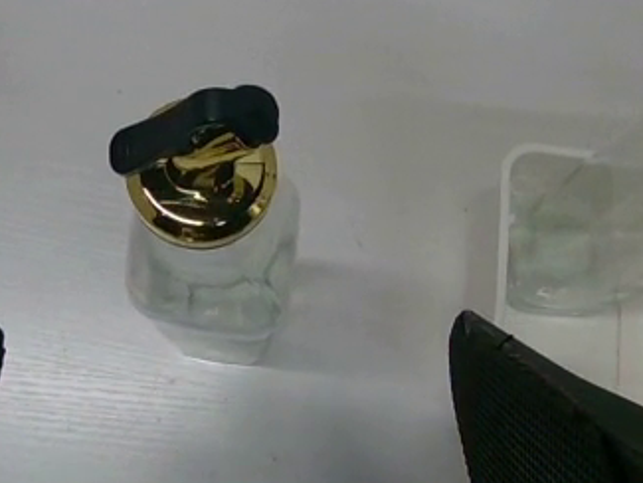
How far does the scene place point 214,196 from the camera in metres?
0.172

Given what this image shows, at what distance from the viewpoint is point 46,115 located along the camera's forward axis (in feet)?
1.443

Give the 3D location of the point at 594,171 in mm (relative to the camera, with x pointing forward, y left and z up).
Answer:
(357, -121, 31)

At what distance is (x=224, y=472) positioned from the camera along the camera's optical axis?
1.338 ft

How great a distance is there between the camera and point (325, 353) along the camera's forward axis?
1.401 feet

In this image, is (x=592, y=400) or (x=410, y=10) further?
(x=410, y=10)

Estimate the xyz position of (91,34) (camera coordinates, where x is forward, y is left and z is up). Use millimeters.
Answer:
(454, 138, 124)

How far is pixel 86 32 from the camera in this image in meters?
0.454

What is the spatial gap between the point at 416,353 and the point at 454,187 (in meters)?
0.098

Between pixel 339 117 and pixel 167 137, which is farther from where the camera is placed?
pixel 339 117

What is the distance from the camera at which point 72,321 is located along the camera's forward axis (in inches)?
16.37

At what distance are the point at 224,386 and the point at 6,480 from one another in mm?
124

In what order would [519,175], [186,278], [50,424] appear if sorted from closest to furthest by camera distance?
[186,278] → [519,175] → [50,424]

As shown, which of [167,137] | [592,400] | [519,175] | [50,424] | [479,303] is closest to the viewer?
[592,400]

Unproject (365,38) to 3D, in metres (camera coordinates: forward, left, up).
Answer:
(0.471, -0.026, 0.122)

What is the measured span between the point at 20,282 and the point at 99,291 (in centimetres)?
4.4

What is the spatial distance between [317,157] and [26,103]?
0.173 meters

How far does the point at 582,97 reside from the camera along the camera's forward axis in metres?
0.476

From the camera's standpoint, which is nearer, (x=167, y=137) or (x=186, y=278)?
(x=167, y=137)

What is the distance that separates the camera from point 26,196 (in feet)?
1.403

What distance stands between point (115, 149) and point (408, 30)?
0.349 metres

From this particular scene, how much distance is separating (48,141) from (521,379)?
0.383m

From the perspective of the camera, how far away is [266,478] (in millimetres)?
409
